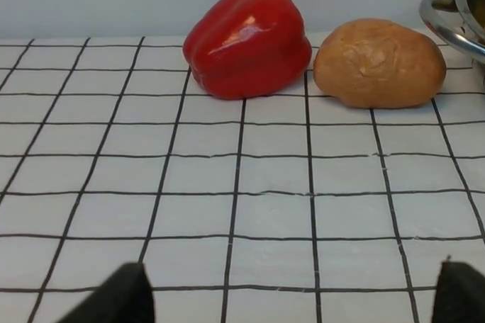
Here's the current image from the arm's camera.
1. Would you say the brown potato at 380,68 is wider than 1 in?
Yes.
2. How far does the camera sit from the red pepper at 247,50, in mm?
455 mm, roughly.
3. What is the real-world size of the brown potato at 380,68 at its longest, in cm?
It's about 9 cm long.
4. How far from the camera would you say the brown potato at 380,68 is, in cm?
Roughly 43 cm from the viewpoint.
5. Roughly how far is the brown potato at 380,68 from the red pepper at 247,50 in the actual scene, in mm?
Roughly 95 mm in a straight line.
